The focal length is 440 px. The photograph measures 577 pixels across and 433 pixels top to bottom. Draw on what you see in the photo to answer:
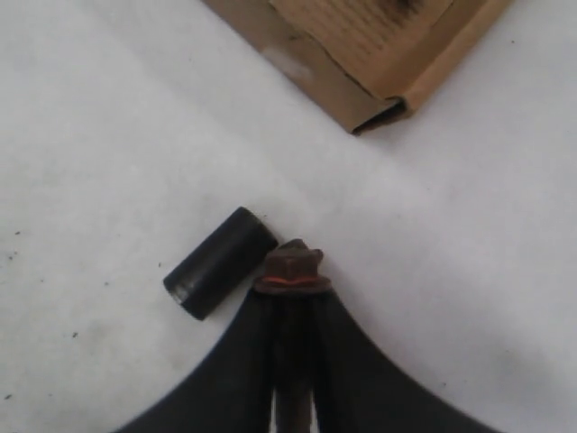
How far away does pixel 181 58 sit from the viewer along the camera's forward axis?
0.151m

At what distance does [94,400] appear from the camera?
0.448ft

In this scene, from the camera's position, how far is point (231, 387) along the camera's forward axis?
0.236ft

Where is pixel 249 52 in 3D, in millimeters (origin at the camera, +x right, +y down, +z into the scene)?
(-14, -50, 155)

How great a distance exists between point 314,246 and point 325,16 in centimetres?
8.3

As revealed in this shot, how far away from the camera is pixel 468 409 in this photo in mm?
159

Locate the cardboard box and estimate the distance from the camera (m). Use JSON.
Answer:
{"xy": [361, 53], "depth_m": 0.161}

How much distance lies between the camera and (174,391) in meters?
0.072

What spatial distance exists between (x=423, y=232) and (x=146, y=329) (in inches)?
3.97

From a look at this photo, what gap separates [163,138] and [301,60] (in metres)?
0.053

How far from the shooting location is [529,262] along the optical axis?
168 mm

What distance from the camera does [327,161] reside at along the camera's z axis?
6.19 inches

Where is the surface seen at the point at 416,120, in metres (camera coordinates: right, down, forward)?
(0.048, -0.028, 0.165)

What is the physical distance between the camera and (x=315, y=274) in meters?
0.114

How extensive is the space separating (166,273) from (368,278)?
6.9cm

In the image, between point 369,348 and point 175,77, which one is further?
point 175,77

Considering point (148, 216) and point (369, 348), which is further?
point (148, 216)

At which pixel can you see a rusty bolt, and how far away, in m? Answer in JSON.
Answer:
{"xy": [294, 270], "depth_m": 0.109}

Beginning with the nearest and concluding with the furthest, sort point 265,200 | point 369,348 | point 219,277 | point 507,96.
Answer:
point 369,348 → point 219,277 → point 265,200 → point 507,96
